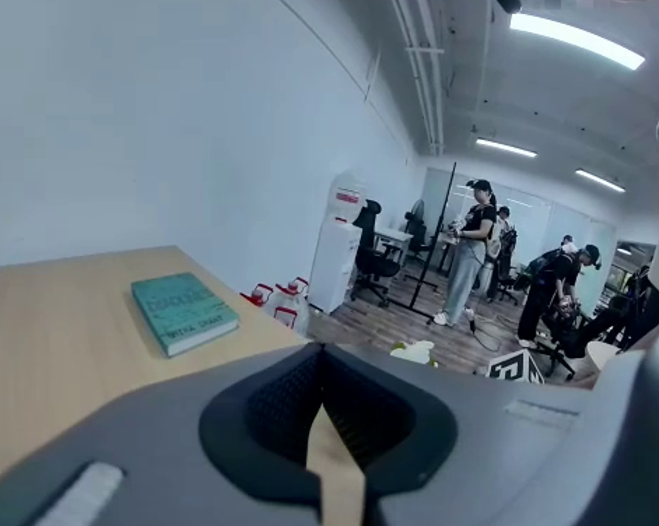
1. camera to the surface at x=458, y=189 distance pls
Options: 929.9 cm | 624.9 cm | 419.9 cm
419.9 cm
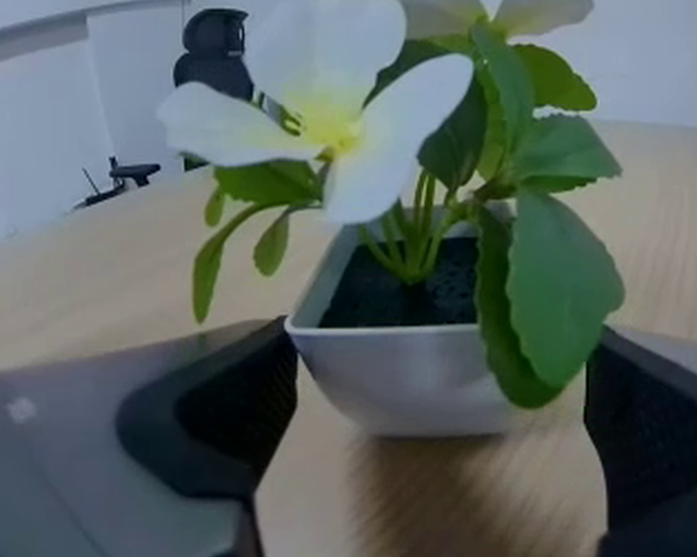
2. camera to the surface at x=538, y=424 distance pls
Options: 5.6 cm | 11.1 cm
11.1 cm
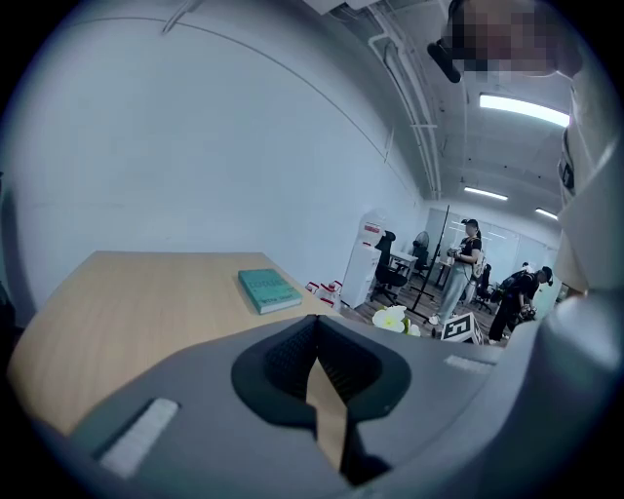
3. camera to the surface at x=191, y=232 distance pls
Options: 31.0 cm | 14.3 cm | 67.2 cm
67.2 cm
